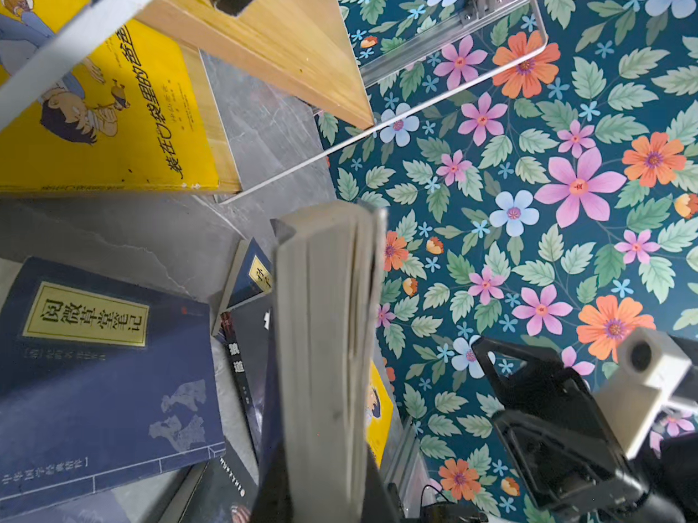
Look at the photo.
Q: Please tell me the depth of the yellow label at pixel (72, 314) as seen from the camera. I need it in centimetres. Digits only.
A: 23.8
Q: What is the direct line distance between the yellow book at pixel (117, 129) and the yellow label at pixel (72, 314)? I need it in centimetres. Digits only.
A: 13.3
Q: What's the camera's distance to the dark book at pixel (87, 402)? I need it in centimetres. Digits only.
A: 24.3
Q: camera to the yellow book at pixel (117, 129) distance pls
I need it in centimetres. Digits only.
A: 28.5
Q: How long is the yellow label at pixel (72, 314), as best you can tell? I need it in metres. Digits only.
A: 0.084
